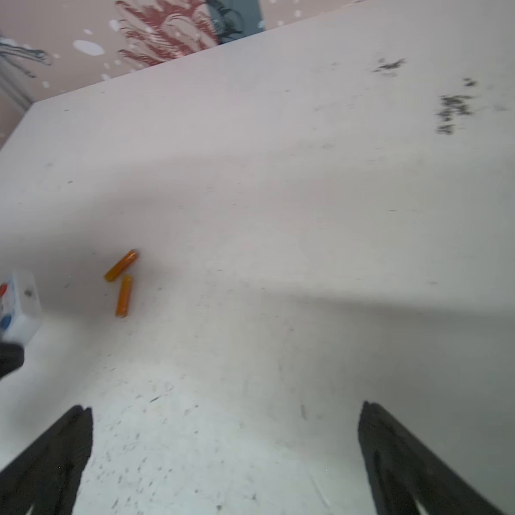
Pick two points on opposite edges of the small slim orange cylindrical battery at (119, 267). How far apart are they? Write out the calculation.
Real size ~ 4.4 cm
Edges: (107, 280), (136, 251)
Size in the image = sqrt((136 - 107)**2 + (280 - 251)**2) = 41 px
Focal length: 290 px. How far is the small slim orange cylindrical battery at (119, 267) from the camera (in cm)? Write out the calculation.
Distance = focal length * real size / size in the image = 290 * 4.4 / 41 = 31.1 cm
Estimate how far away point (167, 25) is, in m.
0.519
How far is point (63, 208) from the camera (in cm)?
43.5
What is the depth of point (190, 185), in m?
0.349
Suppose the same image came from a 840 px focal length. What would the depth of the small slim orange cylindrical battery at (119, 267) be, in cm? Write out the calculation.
Distance = focal length * real size / size in the image = 840 * 4.4 / 41 = 90.1 cm
